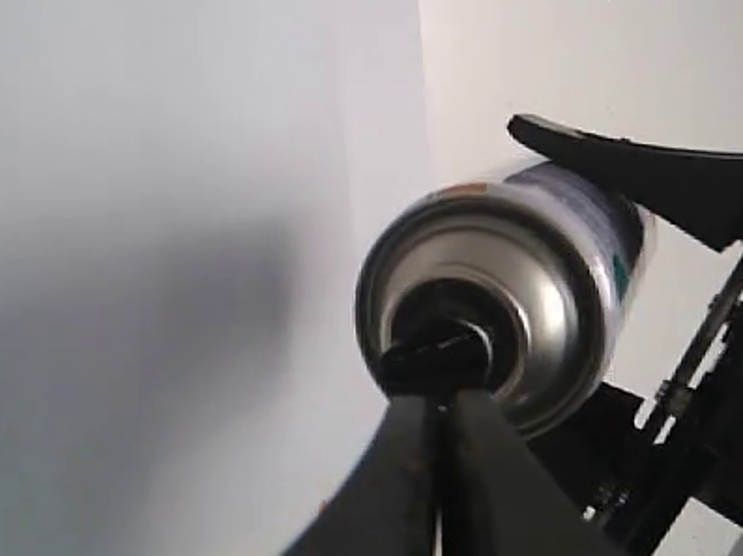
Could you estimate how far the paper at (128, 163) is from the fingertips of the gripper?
Distance from the claw tips to the paper at (128, 163) is estimated at 20.7 cm.
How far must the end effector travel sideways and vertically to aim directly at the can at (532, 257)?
Lining up the fingers on the can at (532, 257) means moving them 1.6 cm to the right and 1.2 cm up.
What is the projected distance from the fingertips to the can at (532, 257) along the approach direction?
In the gripper's forward direction, the gap from the tips to the can at (532, 257) measures 5.7 cm.
